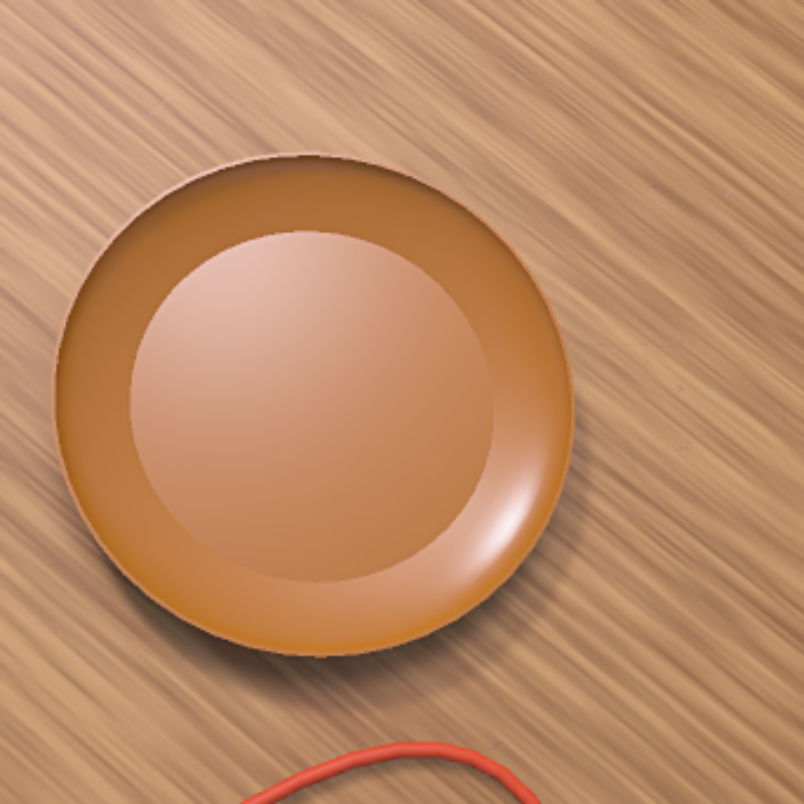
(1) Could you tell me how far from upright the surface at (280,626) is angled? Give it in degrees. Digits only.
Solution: 62
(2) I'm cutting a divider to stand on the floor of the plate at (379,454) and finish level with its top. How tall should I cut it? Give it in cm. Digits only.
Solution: 1.0
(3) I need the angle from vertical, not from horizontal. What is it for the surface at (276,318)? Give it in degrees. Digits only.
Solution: 90
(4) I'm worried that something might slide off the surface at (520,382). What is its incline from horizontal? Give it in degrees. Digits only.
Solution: 22
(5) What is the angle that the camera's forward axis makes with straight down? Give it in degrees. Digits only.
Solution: 20
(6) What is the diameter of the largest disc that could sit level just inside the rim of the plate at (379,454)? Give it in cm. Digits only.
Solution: 14.0
